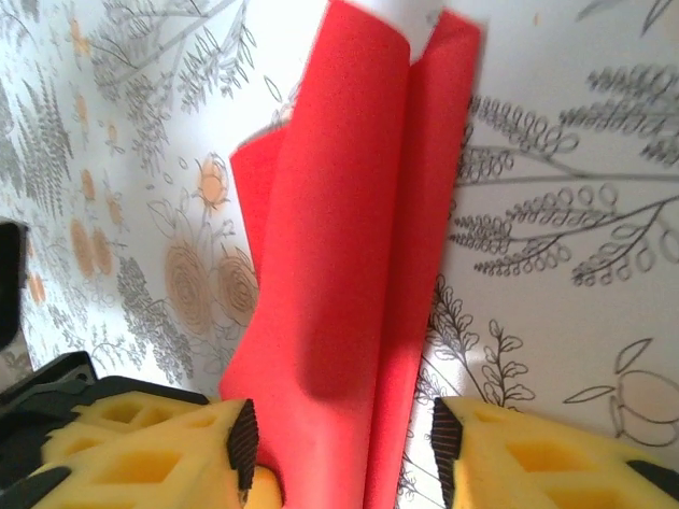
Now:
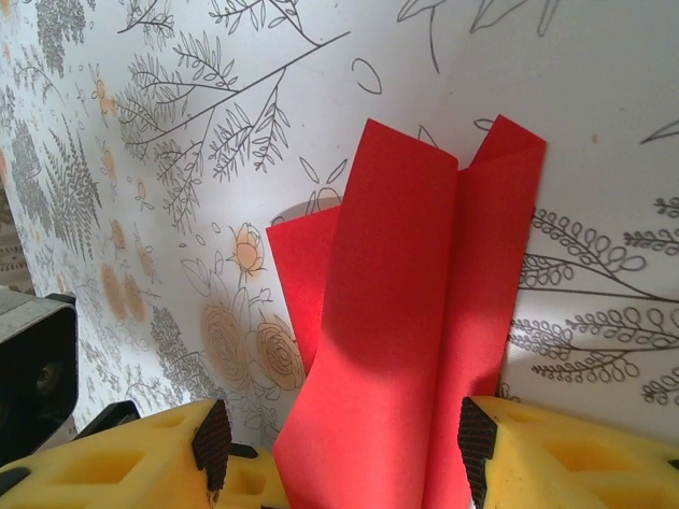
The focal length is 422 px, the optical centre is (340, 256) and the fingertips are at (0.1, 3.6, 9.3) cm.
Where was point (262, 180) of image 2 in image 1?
[228, 106]
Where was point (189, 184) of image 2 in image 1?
[159, 120]
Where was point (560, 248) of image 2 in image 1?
[501, 136]
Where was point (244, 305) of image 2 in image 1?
[208, 241]
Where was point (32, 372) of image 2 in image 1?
out of view
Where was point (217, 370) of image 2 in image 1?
[180, 316]
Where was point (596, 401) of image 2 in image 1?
[532, 293]
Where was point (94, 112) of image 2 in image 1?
[68, 56]
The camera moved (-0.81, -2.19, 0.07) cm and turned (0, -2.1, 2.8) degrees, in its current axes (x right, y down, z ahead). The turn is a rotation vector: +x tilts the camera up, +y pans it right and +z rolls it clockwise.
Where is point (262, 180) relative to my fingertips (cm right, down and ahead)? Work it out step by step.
In image 1: (228, 106)
Lens distortion: small
Corrected for the turn = (228, 106) rotated by (0, 2.1, -2.8) degrees = (237, 113)
Shift in y = 113 - 180 = -67 px
Pixels from centre = 113 - 256 = -143 px
Depth = (focal length · move down - pixels from centre · move ahead) / shift = (422 · (-2.19) - (-143) · 0.07) / (-67) = (-924.18 - (-10.01)) / (-67) = -914.17 / (-67) = 13.6 cm
Right of the camera = (x - centre x) · depth / focal length = (262 - 340) · 13.6 / 422 = -2.5 cm
Down from the camera = (y - centre y) · depth / focal length = (180 - 256) · 13.6 / 422 = -2.4 cm
Offset = (right, down, depth) - fingertips = (-2.5, -2.4, 13.6) - (0.1, 3.6, 9.3) = (-2.6, -6.0, 4.3) cm
Is that point where the fingertips would close? no
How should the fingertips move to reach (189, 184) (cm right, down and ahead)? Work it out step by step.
In image 1: (159, 120)
Lens distortion: small
Corrected for the turn = (159, 120) rotated by (0, 2.1, -2.8) degrees = (171, 131)
Shift in y = 131 - 184 = -53 px
Pixels from centre = 131 - 256 = -125 px
Depth = (focal length · move down - pixels from centre · move ahead) / shift = (422 · (-2.19) - (-125) · 0.07) / (-53) = (-924.18 - (-8.75)) / (-53) = -915.43 / (-53) = 17.3 cm
Right of the camera = (x - centre x) · depth / focal length = (189 - 340) · 17.3 / 422 = -6.2 cm
Down from the camera = (y - centre y) · depth / focal length = (184 - 256) · 17.3 / 422 = -3.0 cm
Offset = (right, down, depth) - fingertips = (-6.2, -3.0, 17.3) - (0.1, 3.6, 9.3) = (-6.3, -6.6, 8.0) cm
Is that point where the fingertips would close? no
